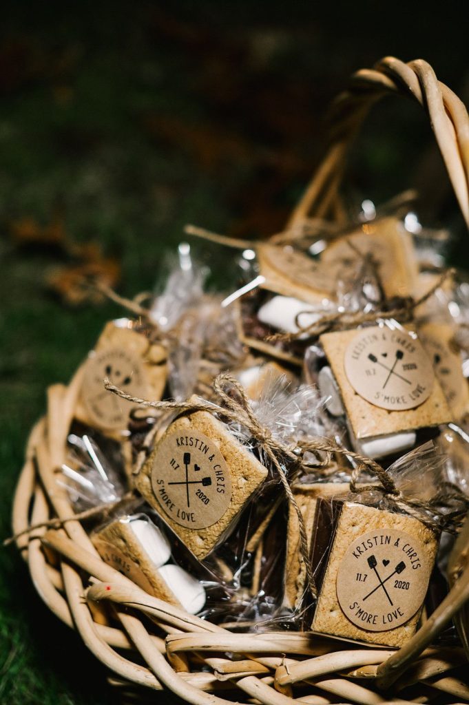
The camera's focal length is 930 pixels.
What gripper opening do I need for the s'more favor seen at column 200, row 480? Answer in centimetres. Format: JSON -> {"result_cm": 6.3}
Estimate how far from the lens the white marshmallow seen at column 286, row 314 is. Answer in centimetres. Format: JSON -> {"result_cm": 51.9}
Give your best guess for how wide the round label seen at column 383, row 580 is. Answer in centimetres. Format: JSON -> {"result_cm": 5.0}
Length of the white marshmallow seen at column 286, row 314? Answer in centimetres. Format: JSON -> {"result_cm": 3.5}
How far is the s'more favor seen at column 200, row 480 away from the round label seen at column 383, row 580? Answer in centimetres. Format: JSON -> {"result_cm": 9.8}
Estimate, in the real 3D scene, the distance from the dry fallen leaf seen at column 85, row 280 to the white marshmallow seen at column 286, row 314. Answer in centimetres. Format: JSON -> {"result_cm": 31.9}
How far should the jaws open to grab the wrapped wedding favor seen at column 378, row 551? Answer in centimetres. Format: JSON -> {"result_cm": 6.0}
